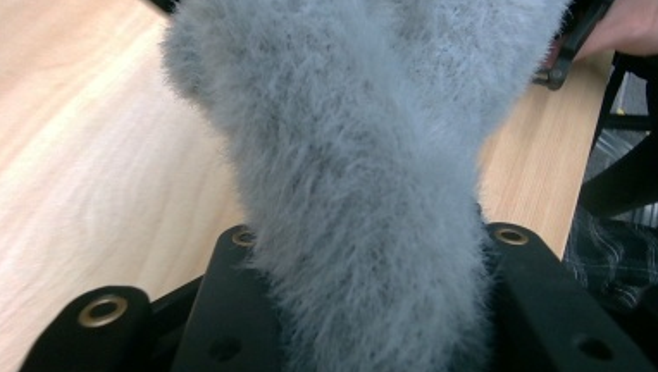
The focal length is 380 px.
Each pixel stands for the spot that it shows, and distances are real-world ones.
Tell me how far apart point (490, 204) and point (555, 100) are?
0.440ft

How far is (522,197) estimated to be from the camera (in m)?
0.29

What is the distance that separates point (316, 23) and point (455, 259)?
48 mm

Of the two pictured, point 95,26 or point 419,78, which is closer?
point 419,78

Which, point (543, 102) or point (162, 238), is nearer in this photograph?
point (162, 238)

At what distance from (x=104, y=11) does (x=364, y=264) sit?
0.26 metres

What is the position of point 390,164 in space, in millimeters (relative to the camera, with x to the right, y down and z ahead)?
(11, -4, 65)

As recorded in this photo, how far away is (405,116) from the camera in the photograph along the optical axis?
6.8 cm

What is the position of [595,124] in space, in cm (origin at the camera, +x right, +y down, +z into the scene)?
(24.3, -5.6, 33.6)

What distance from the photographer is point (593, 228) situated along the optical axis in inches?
15.87

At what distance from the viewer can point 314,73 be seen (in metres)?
0.07

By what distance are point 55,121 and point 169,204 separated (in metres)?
0.08

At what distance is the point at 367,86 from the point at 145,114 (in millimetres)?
200

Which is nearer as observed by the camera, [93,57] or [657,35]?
[93,57]

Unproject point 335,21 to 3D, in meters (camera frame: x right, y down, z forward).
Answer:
(0.001, -0.029, 0.066)

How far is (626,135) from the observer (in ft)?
3.82

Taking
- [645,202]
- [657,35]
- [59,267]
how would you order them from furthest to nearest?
[645,202] → [657,35] → [59,267]

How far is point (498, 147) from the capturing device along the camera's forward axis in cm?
29.5

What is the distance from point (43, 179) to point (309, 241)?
0.20m

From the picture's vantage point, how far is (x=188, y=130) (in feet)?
0.76

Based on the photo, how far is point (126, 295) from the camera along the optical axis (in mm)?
67

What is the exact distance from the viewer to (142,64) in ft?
0.77

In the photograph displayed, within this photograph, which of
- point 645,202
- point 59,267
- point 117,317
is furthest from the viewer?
point 645,202
